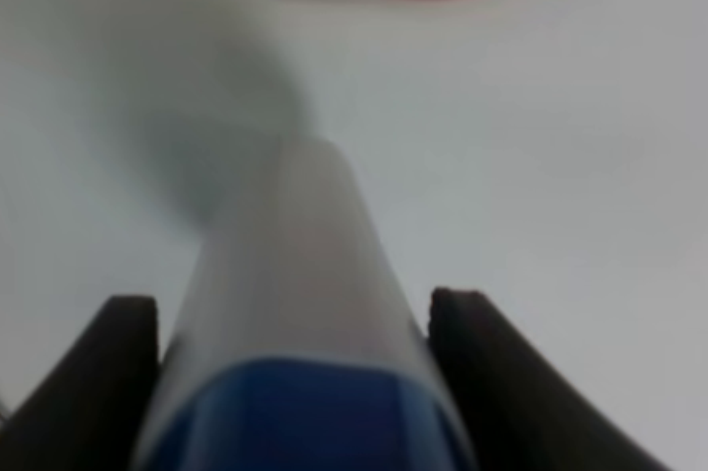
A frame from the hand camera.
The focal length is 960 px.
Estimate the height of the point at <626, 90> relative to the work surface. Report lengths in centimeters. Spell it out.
Zero centimetres.
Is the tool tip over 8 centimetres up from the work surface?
Yes.
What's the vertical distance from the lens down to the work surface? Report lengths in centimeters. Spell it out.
Twenty-five centimetres.
